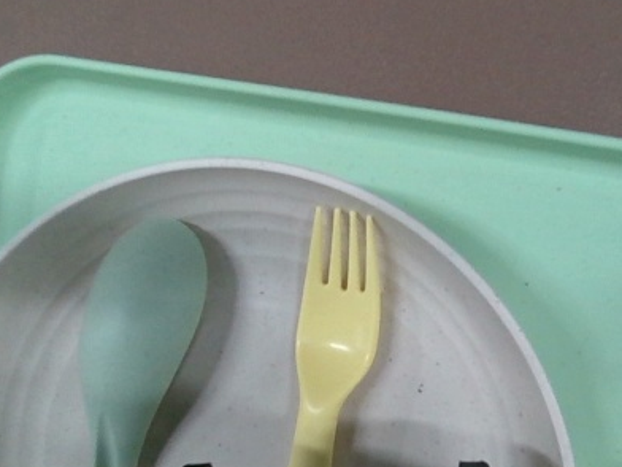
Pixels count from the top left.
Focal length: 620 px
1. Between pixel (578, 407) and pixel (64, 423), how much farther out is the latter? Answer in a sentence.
The difference in camera distance, pixel (64, 423) minus pixel (578, 407), is 1.2 inches.
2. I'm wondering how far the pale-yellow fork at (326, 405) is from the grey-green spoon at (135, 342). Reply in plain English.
Straight-line distance, the grey-green spoon at (135, 342) to the pale-yellow fork at (326, 405): 2.4 inches.
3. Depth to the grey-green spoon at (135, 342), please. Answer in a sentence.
The z-distance from the camera to the grey-green spoon at (135, 342) is 7.4 inches.
